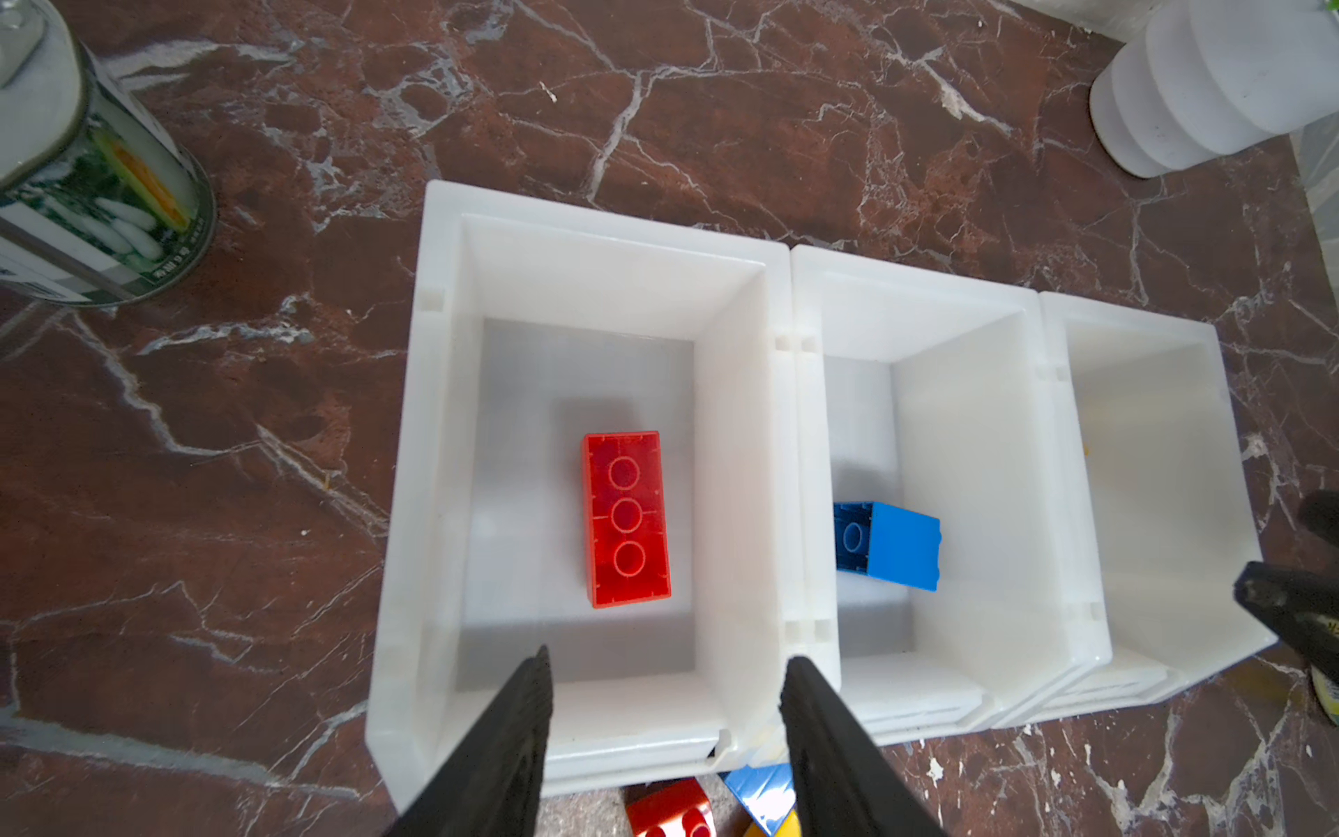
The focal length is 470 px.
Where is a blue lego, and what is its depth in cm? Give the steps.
Location: (890, 538)
Edges: (878, 578), (894, 507)
Size in pixels = √((894 − 878)² + (578 − 507)²) = 73 px
True size ≈ 3.1 cm
Depth = focal length × true size ÷ size in pixels = 470 × 3.1 ÷ 73 = 20.0 cm
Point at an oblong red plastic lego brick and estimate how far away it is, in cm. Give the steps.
Location: (621, 457)
Edges: (586, 522), (664, 516)
Size in pixels = √((664 − 586)² + (522 − 516)²) = 78 px
True size ≈ 3.2 cm
Depth = focal length × true size ÷ size in pixels = 470 × 3.2 ÷ 78 = 19.3 cm
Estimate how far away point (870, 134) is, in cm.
30.1
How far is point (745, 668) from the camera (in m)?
0.164
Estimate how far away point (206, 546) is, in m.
0.172
